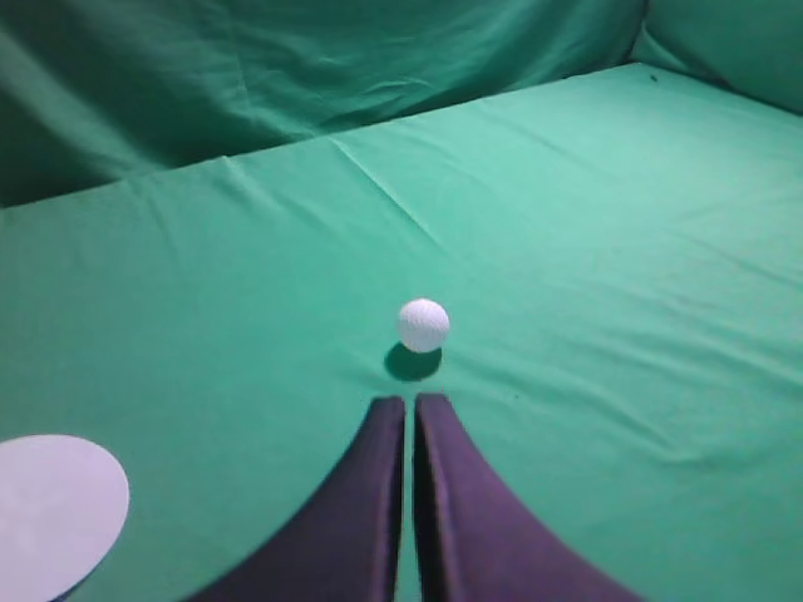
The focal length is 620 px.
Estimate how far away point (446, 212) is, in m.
0.634
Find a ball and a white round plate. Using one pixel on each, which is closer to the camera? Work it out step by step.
Ball: at (422, 319), depth ~ 44.8 cm
White round plate: at (63, 485), depth ~ 37.8 cm
Compare the depths: 37.8 < 44.8
Answer: white round plate
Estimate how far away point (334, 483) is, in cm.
8.5
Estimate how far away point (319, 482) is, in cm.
38.4
